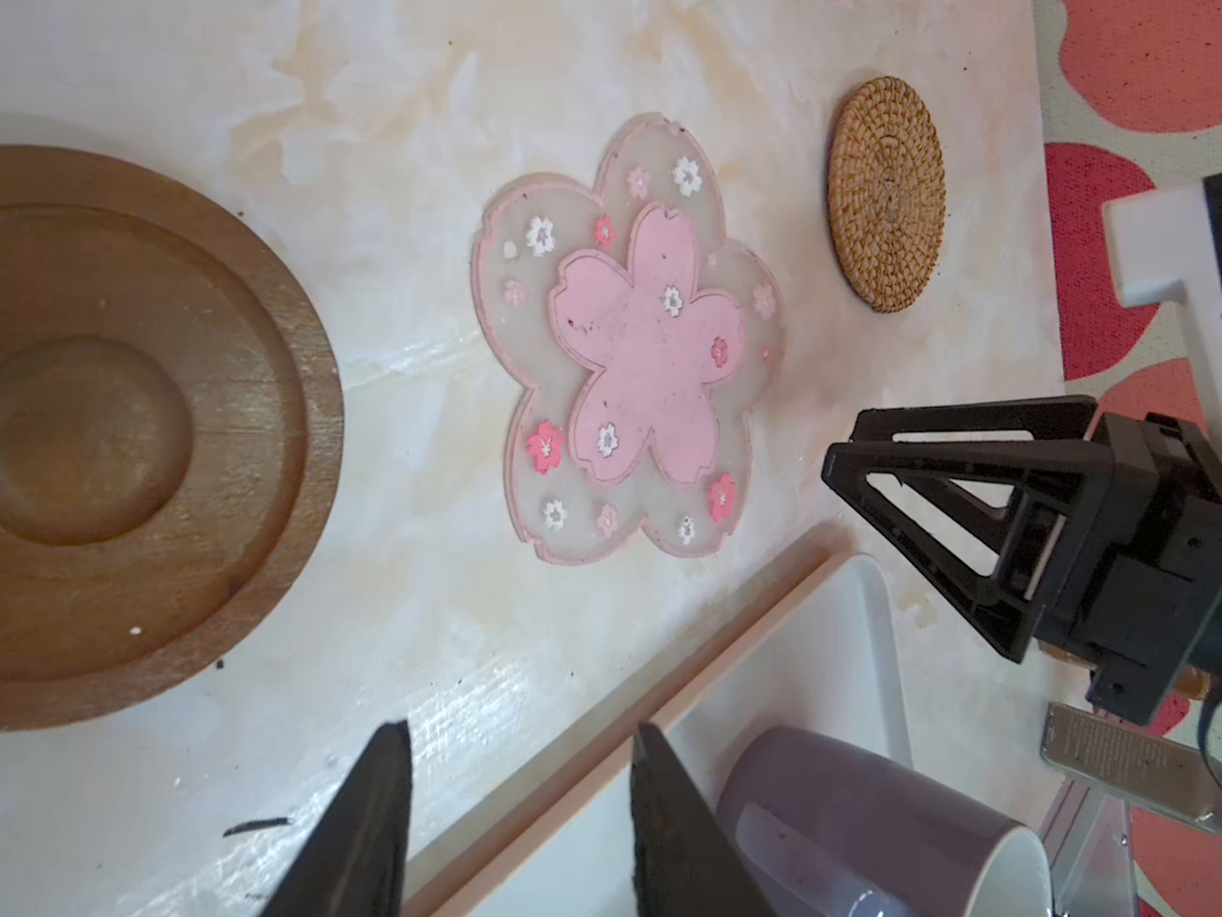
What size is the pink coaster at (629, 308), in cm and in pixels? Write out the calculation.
Actual size ≈ 13.6 cm
Opposite edges: (603, 161), (668, 551)
Size in the image = √((668 − 603)² + (551 − 161)²) = 395 px
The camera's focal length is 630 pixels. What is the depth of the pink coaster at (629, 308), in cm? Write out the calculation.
Depth = focal length × actual size / size in the image = 630 × 13.6 / 395 = 21.7 cm
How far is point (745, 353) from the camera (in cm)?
26.2
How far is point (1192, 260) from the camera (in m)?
0.16
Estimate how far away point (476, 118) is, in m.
0.19
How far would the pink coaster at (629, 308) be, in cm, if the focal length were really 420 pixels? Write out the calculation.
Depth = focal length × actual size / size in the image = 420 × 13.6 / 395 = 14.5 cm
